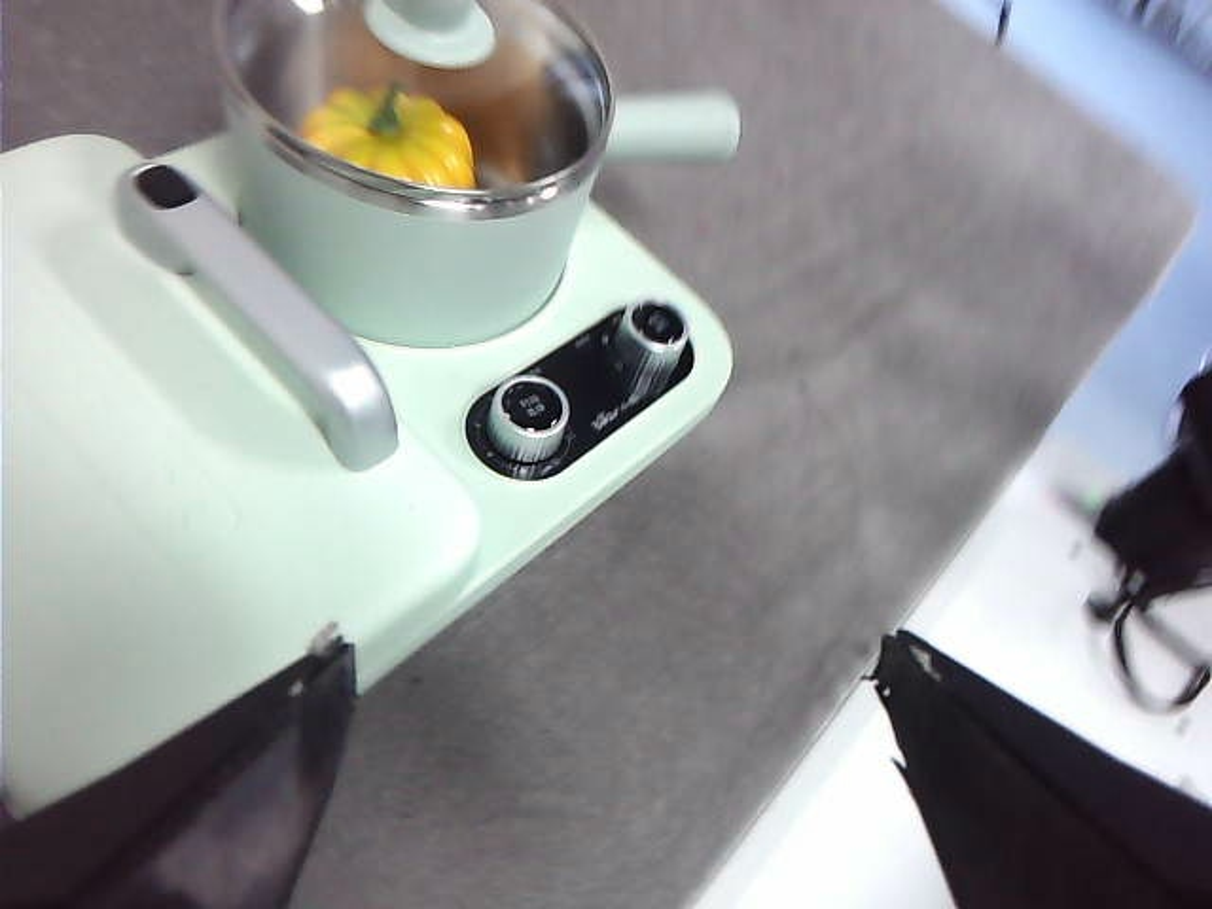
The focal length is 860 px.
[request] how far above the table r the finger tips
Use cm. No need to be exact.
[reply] 25
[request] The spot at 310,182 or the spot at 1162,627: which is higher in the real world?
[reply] spot at 310,182
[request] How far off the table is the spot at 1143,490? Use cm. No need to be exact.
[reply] 4
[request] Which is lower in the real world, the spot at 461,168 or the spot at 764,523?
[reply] spot at 764,523
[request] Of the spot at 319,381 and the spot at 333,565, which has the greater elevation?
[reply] spot at 319,381
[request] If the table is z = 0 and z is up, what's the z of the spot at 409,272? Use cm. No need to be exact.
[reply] 11
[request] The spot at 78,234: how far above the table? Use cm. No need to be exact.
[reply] 9
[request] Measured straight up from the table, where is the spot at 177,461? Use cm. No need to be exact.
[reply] 9
